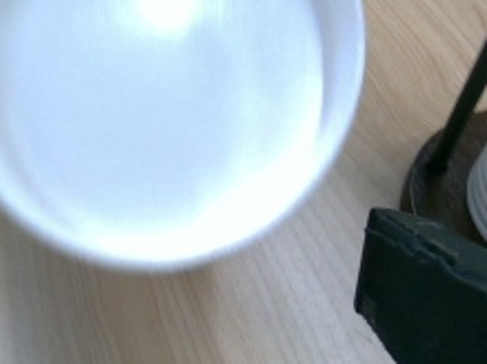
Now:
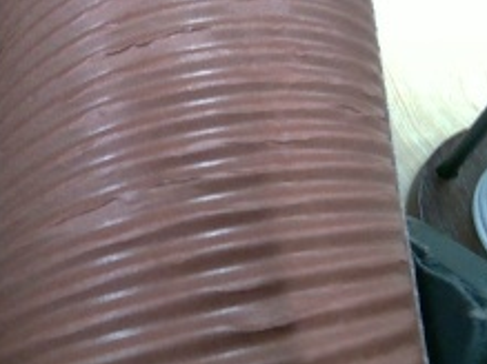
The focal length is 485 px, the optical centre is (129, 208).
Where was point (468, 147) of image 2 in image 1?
[451, 140]
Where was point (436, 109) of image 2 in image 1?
[421, 106]
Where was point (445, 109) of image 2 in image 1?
[429, 105]
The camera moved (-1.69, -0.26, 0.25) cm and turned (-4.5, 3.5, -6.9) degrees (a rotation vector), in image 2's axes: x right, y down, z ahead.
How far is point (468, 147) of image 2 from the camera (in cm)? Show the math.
Match in image 1: (451, 140)
Lens distortion: small
With the camera's turn undone = (451, 140) rotated by (4.5, -3.5, 6.9) degrees = (421, 141)
Parallax in x = 421 − 468 = -47 px
Pixels from centre = 421 − 129 = 292 px
Depth = (focal length × move right − pixels from centre × move ahead) ÷ parallax = (485 × (-1.69) − 292 × 0.25) ÷ (-47) = (-819.65 − 73) ÷ (-47) = -892.65 ÷ (-47) = 19.0 cm
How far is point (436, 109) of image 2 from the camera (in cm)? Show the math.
Match in image 1: (421, 106)
Lens distortion: small
With the camera's turn undone = (421, 106) rotated by (4.5, -3.5, 6.9) degrees = (399, 104)
Parallax in x = 399 − 436 = -37 px
Pixels from centre = 399 − 129 = 270 px
Depth = (focal length × move right − pixels from centre × move ahead) ÷ parallax = (485 × (-1.69) − 270 × 0.25) ÷ (-37) = (-819.65 − 67.5) ÷ (-37) = -887.15 ÷ (-37) = 24.0 cm
